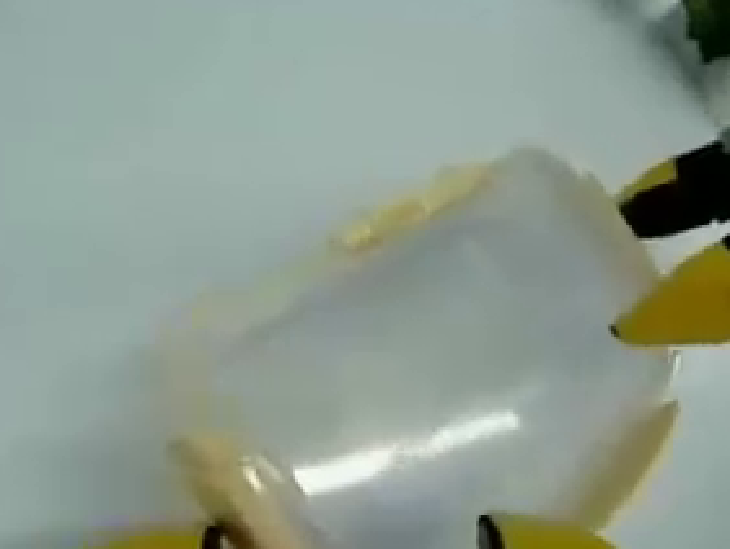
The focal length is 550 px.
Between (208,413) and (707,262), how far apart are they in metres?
0.169

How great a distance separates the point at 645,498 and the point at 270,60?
0.301 meters

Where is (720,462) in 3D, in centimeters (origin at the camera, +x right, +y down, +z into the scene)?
(23.3, 12.2, 28.9)

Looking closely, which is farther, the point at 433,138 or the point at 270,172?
the point at 433,138

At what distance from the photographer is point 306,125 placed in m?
0.251

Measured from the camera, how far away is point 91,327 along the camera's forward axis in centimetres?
17.4

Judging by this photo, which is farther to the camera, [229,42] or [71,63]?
[229,42]

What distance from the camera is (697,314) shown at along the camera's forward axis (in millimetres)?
148

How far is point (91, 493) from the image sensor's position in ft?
0.497

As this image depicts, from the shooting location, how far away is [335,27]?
0.292 meters

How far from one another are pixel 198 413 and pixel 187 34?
0.182 metres

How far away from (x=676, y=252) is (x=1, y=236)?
0.402 meters

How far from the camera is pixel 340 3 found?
0.304m

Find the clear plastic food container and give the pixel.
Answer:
(415, 397)

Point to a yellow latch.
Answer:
[260, 526]

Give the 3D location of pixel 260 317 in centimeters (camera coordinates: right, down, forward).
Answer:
(-3.8, 1.6, 19.7)

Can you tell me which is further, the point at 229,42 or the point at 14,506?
the point at 229,42

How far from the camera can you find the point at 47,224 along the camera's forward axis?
0.180 meters

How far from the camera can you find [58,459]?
15.1cm
